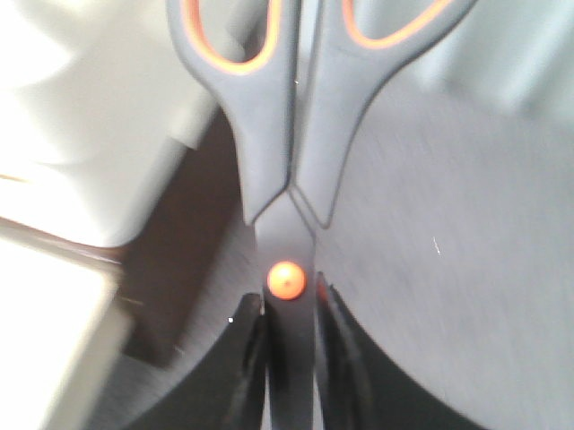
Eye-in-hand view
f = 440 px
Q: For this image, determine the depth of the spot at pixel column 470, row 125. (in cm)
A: 60.2
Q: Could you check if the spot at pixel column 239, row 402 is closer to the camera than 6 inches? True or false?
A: true
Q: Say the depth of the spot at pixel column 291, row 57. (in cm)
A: 10.2
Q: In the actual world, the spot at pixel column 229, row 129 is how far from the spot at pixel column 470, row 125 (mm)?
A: 397
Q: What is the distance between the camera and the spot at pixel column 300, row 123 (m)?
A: 0.116
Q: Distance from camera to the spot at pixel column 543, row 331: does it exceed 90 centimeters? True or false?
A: false
